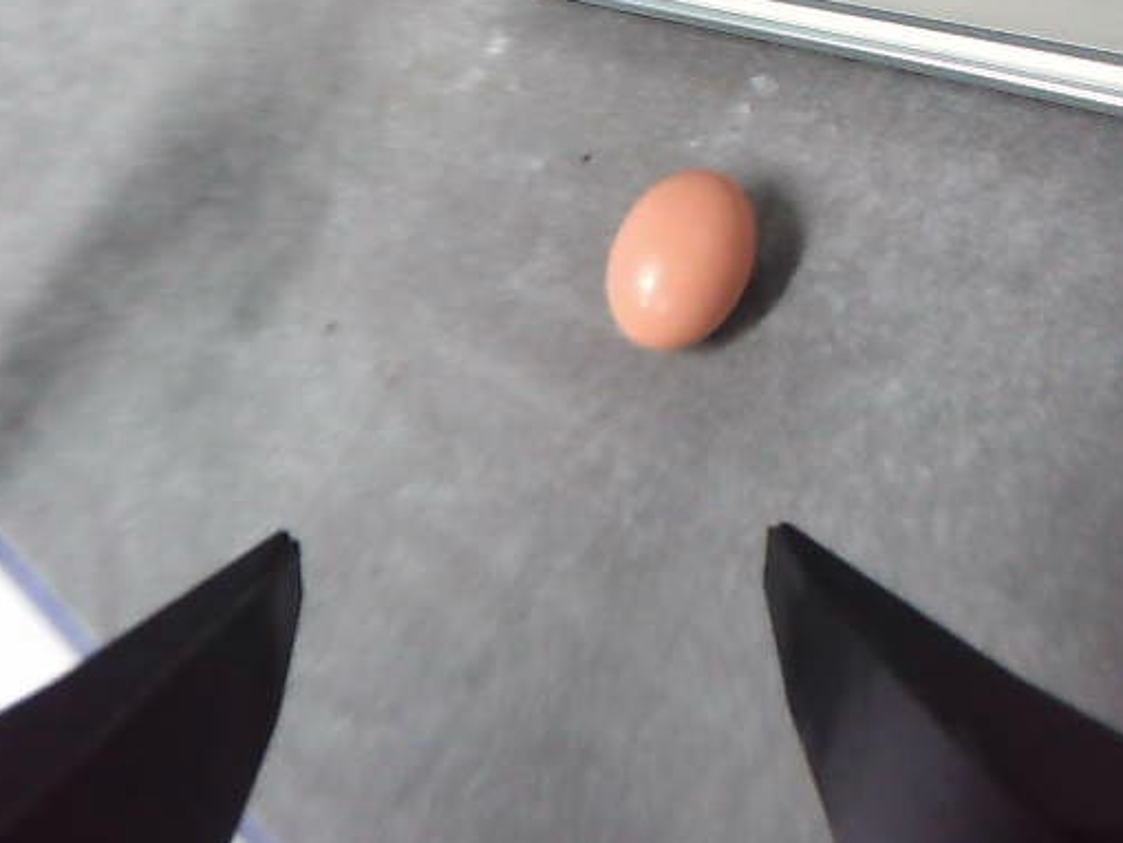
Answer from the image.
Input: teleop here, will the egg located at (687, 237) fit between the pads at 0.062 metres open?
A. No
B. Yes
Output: B
